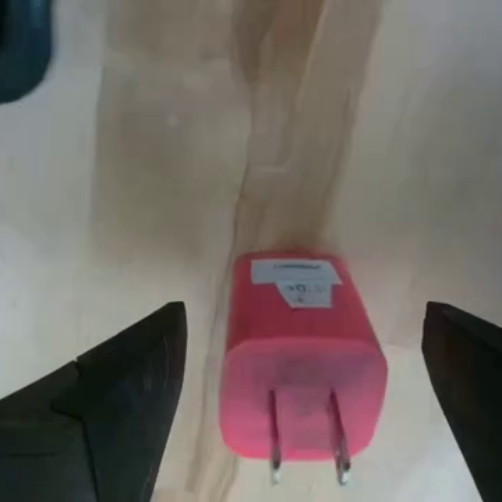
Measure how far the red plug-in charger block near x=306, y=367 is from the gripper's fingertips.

It measures 21mm.

